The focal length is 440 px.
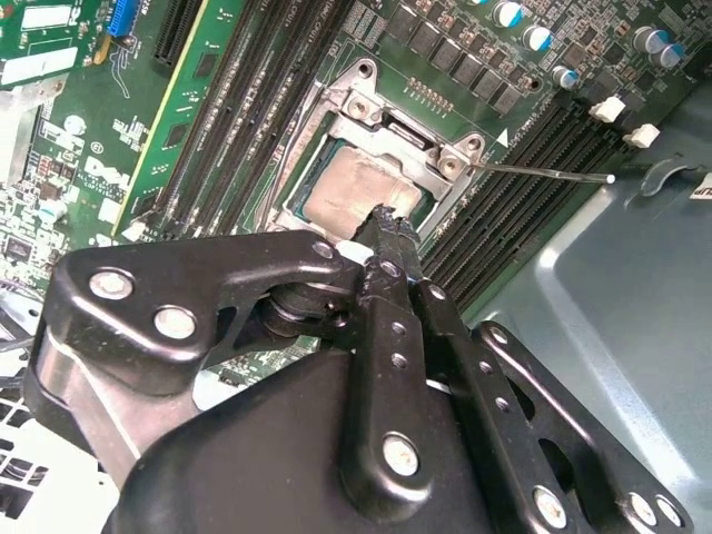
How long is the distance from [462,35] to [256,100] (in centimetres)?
8.4

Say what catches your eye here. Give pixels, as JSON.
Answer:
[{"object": "locking lever", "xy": [544, 174]}]

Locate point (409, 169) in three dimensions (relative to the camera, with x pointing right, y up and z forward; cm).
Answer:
(2.4, 4.1, 18.9)

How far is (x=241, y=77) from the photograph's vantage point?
174 mm

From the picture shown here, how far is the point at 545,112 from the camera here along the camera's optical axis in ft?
0.60

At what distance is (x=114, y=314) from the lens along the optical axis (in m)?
0.06

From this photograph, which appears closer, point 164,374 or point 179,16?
point 164,374

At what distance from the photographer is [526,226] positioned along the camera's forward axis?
8.34 inches

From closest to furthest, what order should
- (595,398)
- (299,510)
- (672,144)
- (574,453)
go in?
1. (299,510)
2. (574,453)
3. (595,398)
4. (672,144)

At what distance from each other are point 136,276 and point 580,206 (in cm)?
20.0

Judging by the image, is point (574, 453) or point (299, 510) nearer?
point (299, 510)

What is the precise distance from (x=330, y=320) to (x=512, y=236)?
0.13 m

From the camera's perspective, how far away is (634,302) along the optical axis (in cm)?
16.7

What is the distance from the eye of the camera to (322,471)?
0.06 metres

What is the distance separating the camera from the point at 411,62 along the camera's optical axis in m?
0.17

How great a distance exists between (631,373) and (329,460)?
0.14 metres

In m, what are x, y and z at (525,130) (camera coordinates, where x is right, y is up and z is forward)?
(0.073, 0.057, 0.187)

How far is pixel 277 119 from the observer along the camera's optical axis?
0.18 metres
